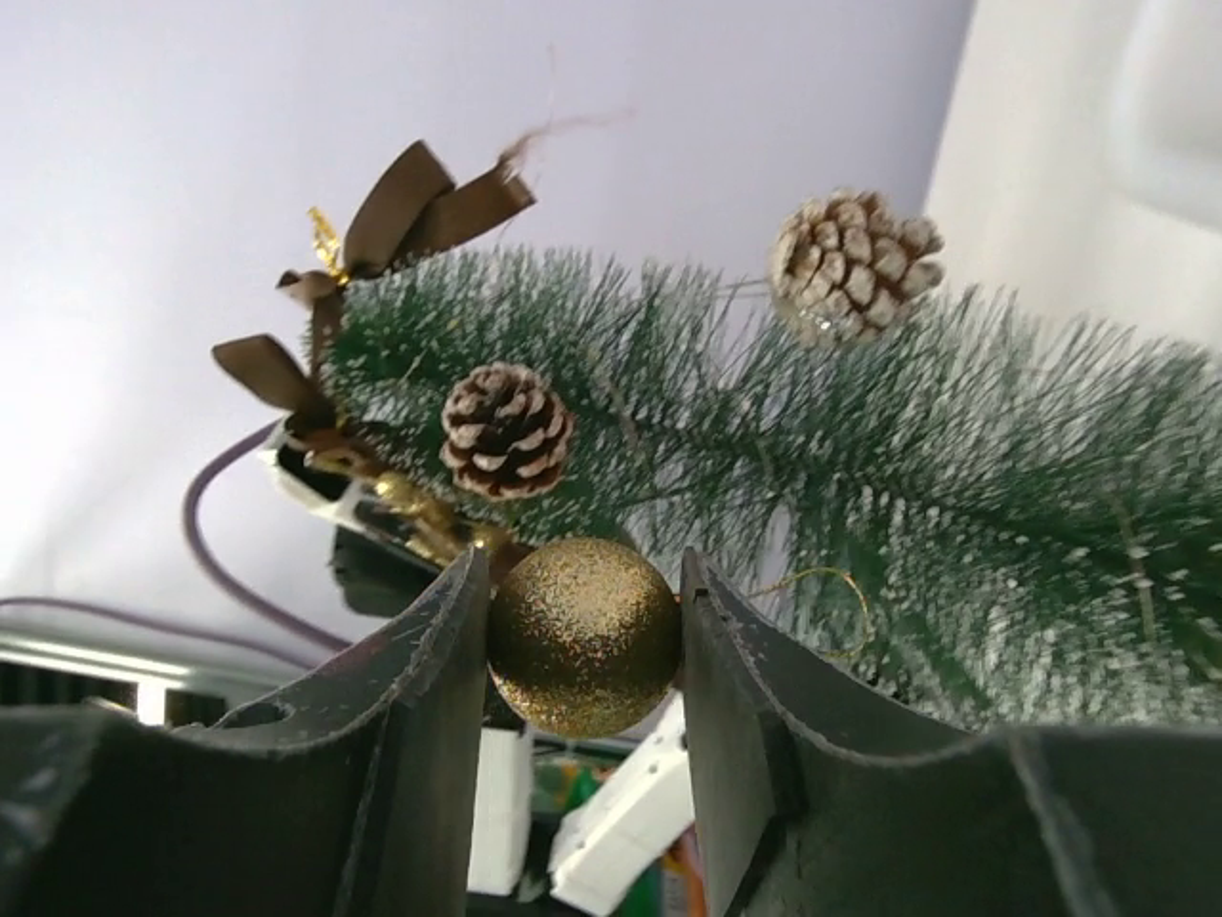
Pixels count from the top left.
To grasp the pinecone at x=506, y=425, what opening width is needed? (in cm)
Approx. 3.5 centimetres
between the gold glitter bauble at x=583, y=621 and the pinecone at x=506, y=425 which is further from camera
The pinecone
